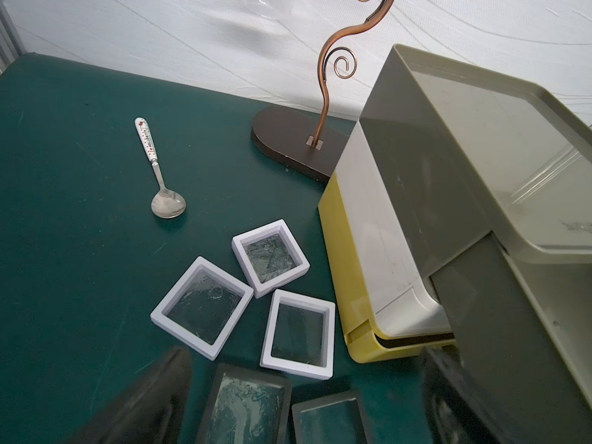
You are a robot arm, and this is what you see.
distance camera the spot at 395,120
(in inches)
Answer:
Approximately 8.5 inches
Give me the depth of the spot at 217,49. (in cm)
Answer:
Approximately 44.2 centimetres
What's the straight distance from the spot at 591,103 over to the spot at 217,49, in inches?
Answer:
Approximately 33.4 inches
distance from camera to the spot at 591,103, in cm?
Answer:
Approximately 58.6 centimetres
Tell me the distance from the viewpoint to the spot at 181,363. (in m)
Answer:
Approximately 0.091 metres
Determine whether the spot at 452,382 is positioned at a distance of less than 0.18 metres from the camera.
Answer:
Yep
